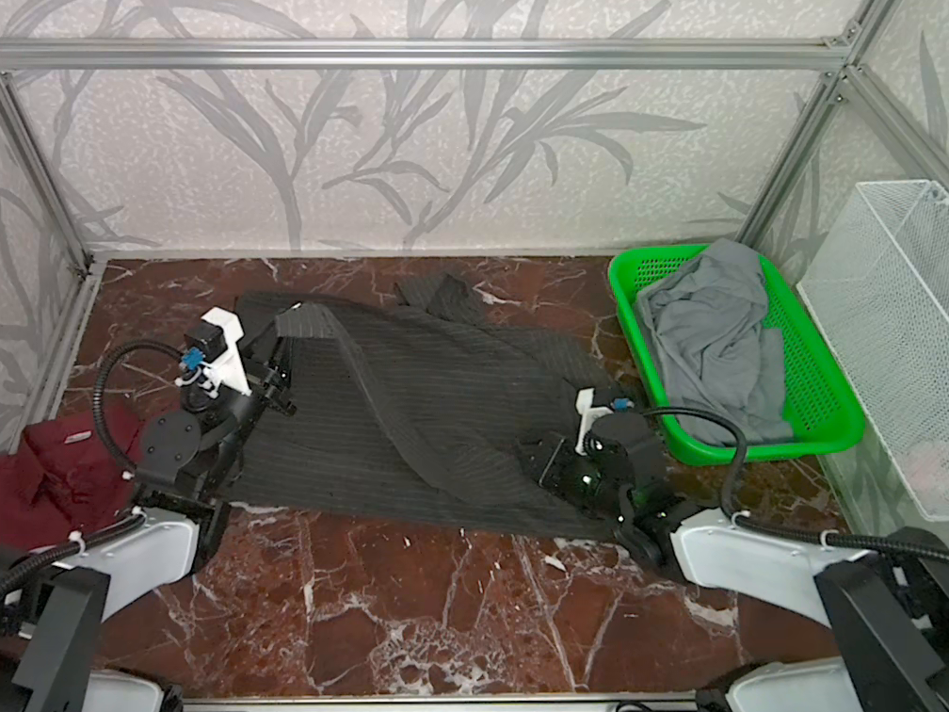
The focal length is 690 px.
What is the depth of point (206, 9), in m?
0.95
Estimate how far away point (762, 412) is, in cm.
100.2
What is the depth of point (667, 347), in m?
1.04
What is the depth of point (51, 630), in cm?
44.8
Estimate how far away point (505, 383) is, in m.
1.06
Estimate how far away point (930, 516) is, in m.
0.72
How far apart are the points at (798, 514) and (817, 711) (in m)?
0.45
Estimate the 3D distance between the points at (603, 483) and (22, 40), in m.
0.95
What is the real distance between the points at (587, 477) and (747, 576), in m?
0.23
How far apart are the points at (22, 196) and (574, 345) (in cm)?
91.6
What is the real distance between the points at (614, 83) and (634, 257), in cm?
27.3
